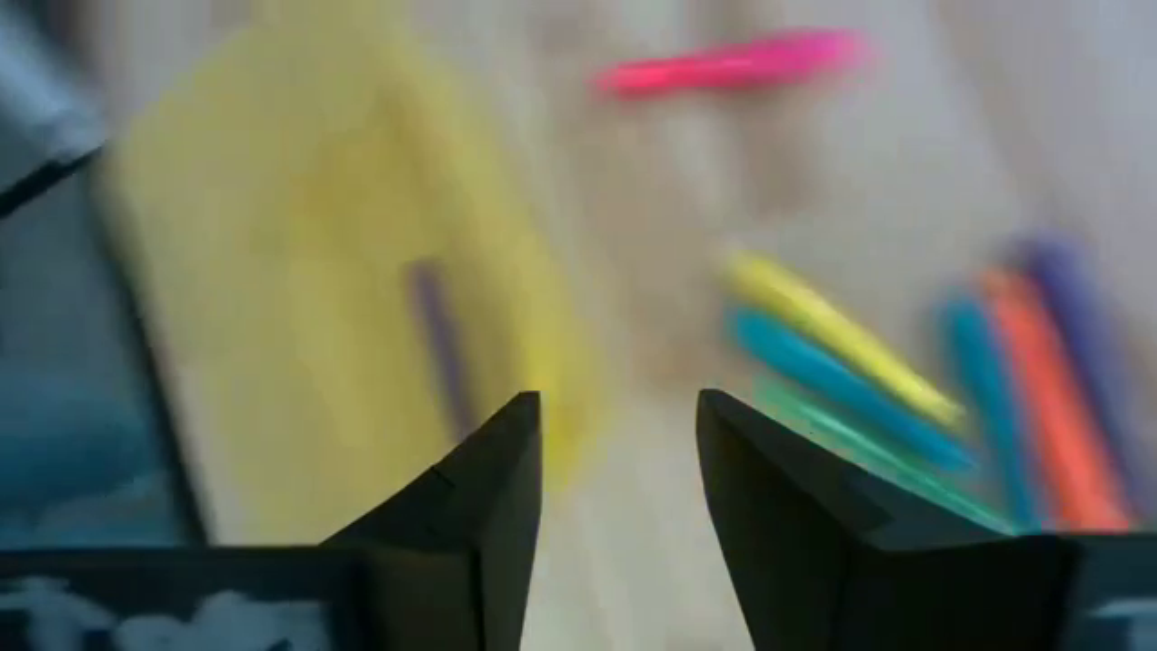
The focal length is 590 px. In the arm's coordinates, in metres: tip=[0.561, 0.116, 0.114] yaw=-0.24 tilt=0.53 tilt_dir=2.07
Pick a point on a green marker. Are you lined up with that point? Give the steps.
Green marker: pixel (789, 407)
Going straight down, the gripper lands at: (720, 379)
Offset right in the image ≈ 0.023 m
Offset up in the image ≈ -0.009 m
Image right, in the arm's axes = (cos(yaw), sin(yaw)) = (cos(-0.24), sin(-0.24)) = (0.971, -0.238)
Image up, in the arm's axes = (-sin(yaw), cos(yaw)) = (0.238, 0.971)
Move = offset right * image right + offset up * image up = 0.023 * (0.971, -0.238) + (-0.009) * (0.238, 0.971) = (0.020, -0.014) m
Target = tip + move = (0.561, 0.116) + (0.020, -0.014) = (0.581, 0.102) m
Length of the move = sqrt(0.020^2 + (-0.014)^2) = 0.024 m
Lined up (within 0.02 m)? 0.024 >= 0.02, so no
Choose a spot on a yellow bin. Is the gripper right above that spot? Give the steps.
Yellow bin: pixel (308, 178)
Going straight down, the gripper lands at: (720, 379)
Offset right in the image ≈ -0.181 m
Offset up in the image ≈ 0.087 m
Image right, in the arm's axes = (cos(yaw), sin(yaw)) = (cos(-0.24), sin(-0.24)) = (0.971, -0.238)
Image up, in the arm's axes = (-sin(yaw), cos(yaw)) = (0.238, 0.971)
Move = offset right * image right + offset up * image up = -0.181 * (0.971, -0.238) + 0.087 * (0.238, 0.971) = (-0.155, 0.128) m
Target = tip + move = (0.561, 0.116) + (-0.155, 0.128) = (0.406, 0.244) m
Length of the move = sqrt((-0.155)^2 + 0.128^2) = 0.201 m
Lined up (within 0.02 m)? 0.201 >= 0.02, so no
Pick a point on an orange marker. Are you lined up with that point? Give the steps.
Orange marker: pixel (1067, 436)
Going straight down, the gripper lands at: (720, 379)
Offset right in the image ≈ 0.103 m
Offset up in the image ≈ -0.015 m
Image right, in the arm's axes = (cos(yaw), sin(yaw)) = (cos(-0.24), sin(-0.24)) = (0.971, -0.238)
Image up, in the arm's axes = (-sin(yaw), cos(yaw)) = (0.238, 0.971)
Move = offset right * image right + offset up * image up = 0.103 * (0.971, -0.238) + (-0.015) * (0.238, 0.971) = (0.096, -0.039) m
Target = tip + move = (0.561, 0.116) + (0.096, -0.039) = (0.657, 0.077) m
Length of the move = sqrt(0.096^2 + (-0.039)^2) = 0.104 m
Lined up (within 0.02 m)? 0.104 >= 0.02, so no
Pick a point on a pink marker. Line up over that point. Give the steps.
Pink marker: pixel (798, 55)
Going straight down, the gripper lands at: (720, 379)
Offset right in the image ≈ 0.027 m
Offset up in the image ≈ 0.111 m
Image right, in the arm's axes = (cos(yaw), sin(yaw)) = (cos(-0.24), sin(-0.24)) = (0.971, -0.238)
Image up, in the arm's axes = (-sin(yaw), cos(yaw)) = (0.238, 0.971)
Move = offset right * image right + offset up * image up = 0.027 * (0.971, -0.238) + 0.111 * (0.238, 0.971) = (0.053, 0.101) m
Target = tip + move = (0.561, 0.116) + (0.053, 0.101) = (0.614, 0.217) m
Length of the move = sqrt(0.053^2 + 0.101^2) = 0.114 m
Lined up already (within 0.02 m)? 0.114 >= 0.02, so no
